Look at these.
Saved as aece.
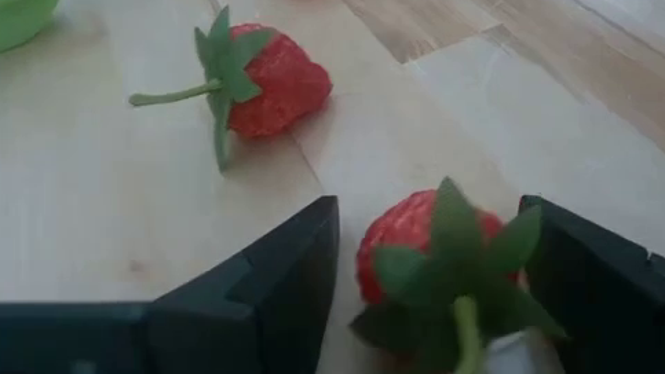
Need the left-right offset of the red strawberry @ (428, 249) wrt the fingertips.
Left: 0.4cm
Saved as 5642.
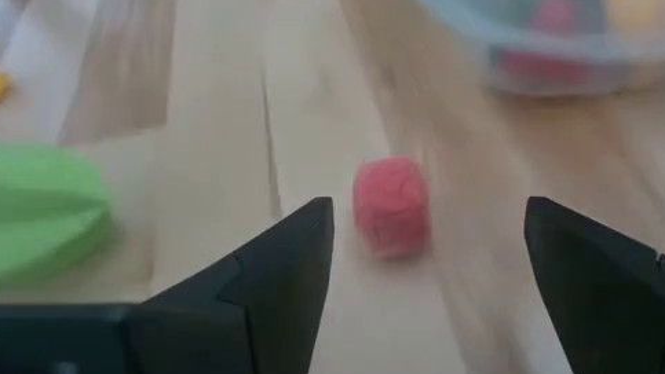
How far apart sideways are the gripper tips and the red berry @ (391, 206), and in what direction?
Left: 1.0cm
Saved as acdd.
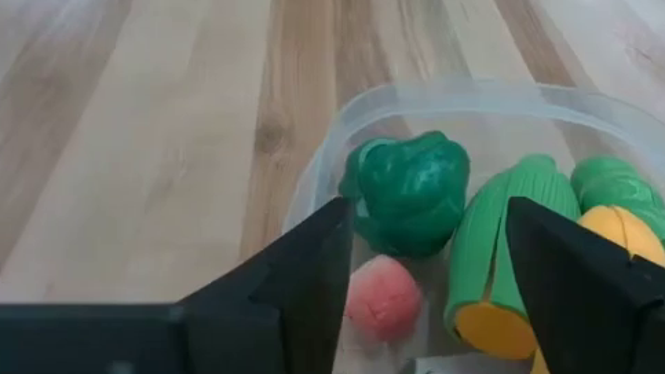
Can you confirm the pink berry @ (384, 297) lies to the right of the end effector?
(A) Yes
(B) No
B
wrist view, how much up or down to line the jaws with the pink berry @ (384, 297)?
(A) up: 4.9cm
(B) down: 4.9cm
B
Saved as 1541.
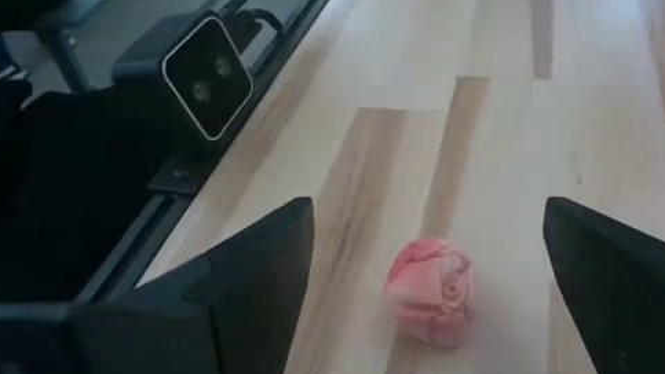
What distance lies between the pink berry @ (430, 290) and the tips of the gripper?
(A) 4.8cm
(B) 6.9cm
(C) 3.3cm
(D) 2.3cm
D
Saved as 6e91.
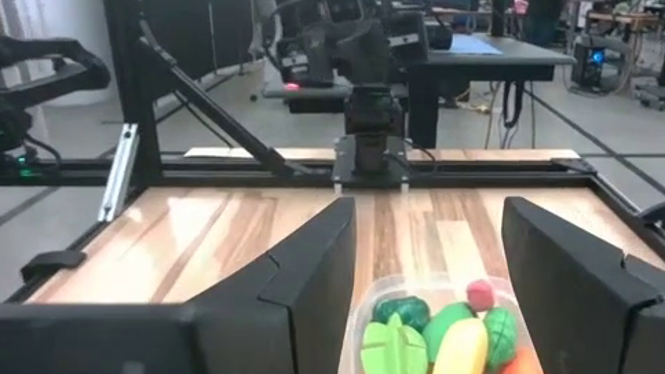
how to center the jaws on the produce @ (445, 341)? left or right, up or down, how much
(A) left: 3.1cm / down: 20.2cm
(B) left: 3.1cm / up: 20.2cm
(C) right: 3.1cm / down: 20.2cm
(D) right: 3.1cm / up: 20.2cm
C
